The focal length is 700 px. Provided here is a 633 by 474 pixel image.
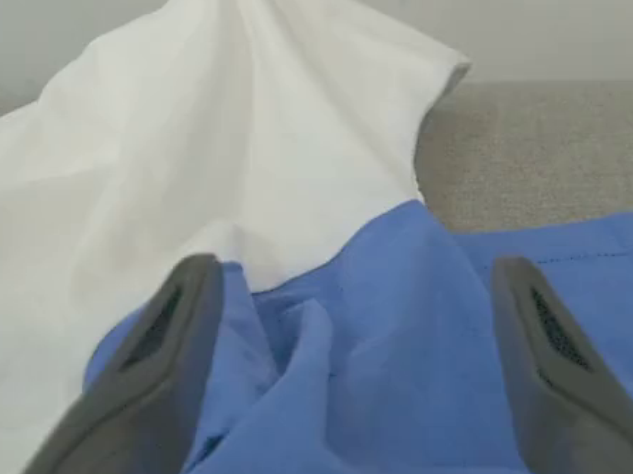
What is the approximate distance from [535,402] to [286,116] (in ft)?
0.667

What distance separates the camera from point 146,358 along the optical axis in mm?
90

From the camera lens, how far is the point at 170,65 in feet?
0.943

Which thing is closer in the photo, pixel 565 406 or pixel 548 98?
pixel 565 406

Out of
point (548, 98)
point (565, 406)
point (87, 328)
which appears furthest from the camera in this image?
point (548, 98)

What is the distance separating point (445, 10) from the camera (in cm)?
49.4

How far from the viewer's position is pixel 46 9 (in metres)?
0.539

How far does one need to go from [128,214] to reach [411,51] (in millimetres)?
140

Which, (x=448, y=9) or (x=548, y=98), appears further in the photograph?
(x=448, y=9)

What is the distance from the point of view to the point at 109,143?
0.943 ft

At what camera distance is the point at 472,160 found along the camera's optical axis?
0.314 m

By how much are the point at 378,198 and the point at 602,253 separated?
84 millimetres

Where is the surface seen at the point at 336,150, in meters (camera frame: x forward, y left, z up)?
(0.257, -0.007, 0.032)

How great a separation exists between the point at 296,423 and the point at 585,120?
25.2 centimetres

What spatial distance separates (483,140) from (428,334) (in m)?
0.162

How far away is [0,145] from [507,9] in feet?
1.147

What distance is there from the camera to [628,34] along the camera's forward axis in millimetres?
487

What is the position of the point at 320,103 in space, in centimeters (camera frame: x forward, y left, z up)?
(26.8, -0.2, 5.1)

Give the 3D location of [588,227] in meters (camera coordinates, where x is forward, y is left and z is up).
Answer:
(0.259, -0.103, 0.003)

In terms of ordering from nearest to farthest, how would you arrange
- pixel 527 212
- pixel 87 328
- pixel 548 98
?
pixel 87 328 < pixel 527 212 < pixel 548 98

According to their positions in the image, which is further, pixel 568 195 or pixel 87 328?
pixel 568 195

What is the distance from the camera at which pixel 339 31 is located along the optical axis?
1.001 ft

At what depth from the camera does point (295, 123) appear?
0.270m
